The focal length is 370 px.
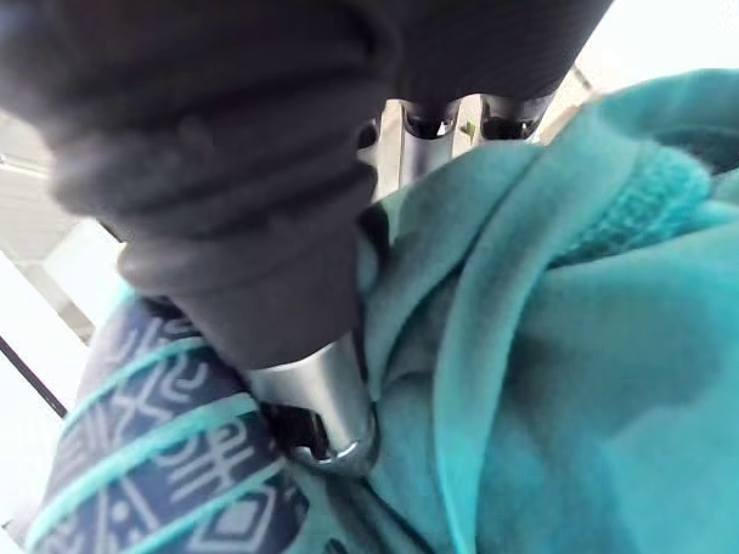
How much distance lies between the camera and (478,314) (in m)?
0.067

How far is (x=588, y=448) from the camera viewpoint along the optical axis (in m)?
0.060

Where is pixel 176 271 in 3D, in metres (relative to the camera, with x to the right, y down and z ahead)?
(-0.029, -0.001, 0.054)

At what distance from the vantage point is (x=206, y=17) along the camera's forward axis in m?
0.039

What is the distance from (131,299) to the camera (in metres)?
0.064

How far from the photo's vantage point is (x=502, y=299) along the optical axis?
6.6 cm

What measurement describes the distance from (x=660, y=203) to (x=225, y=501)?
8.8 cm

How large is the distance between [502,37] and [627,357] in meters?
0.060

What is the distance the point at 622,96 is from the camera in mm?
78

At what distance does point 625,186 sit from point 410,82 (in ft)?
0.148

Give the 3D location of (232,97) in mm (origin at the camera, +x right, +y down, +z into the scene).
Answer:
(-16, -21, 44)

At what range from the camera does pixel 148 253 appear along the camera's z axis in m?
0.054

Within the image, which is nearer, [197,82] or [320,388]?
[197,82]

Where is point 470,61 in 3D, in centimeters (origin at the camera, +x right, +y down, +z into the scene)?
(1.9, -4.1, 7.3)

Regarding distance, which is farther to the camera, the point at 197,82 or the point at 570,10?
the point at 570,10

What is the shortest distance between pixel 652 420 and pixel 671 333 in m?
0.014

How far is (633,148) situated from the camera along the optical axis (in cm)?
6.9

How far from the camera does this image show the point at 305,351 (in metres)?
0.063

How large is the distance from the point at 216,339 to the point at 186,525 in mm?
27
